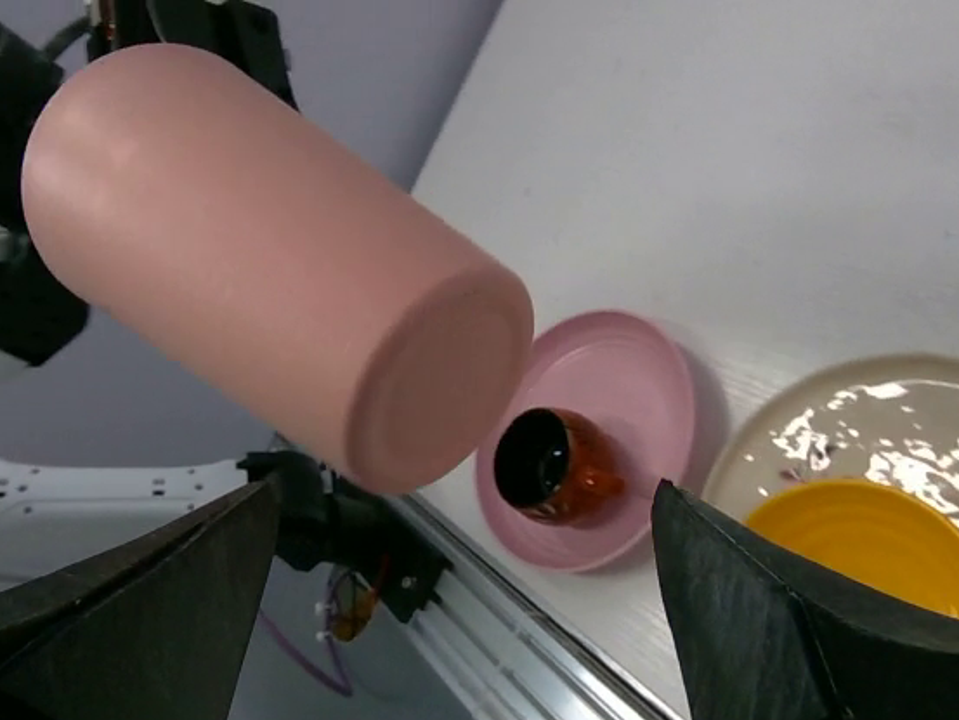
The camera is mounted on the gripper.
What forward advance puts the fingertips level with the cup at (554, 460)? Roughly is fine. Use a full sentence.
Along where the gripper points, the separation between its tips and the cup at (554, 460) is 20 centimetres.
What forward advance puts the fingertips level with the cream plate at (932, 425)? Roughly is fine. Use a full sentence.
Along where the gripper points, the separation between its tips and the cream plate at (932, 425) is 14 centimetres.
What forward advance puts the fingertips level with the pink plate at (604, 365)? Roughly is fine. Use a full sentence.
Along where the gripper points, the separation between its tips and the pink plate at (604, 365) is 29 centimetres.
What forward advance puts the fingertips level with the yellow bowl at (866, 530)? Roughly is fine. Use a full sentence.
Along where the gripper points, the separation between its tips and the yellow bowl at (866, 530) is 9 centimetres.
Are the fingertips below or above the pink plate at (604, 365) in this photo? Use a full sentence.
The fingertips appear below the pink plate at (604, 365) in the photo.
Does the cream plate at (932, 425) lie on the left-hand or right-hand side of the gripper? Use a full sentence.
In the photo, the cream plate at (932, 425) is found to the right of the gripper.
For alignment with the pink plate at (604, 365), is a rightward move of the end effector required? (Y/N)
Y
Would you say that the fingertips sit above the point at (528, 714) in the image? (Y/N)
Y.
